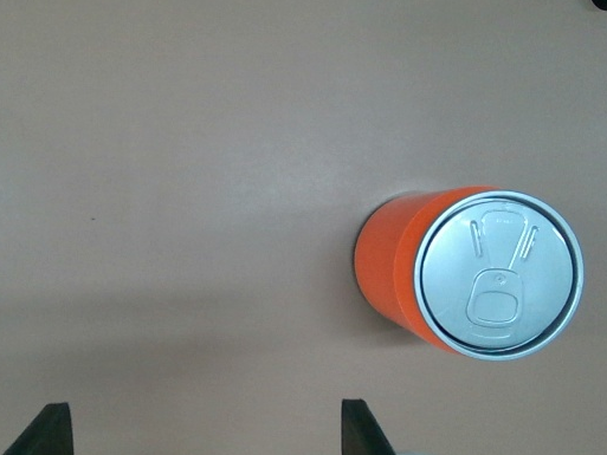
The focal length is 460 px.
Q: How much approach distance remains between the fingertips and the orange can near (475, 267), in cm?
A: 27.5 cm
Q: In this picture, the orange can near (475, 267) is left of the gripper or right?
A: right
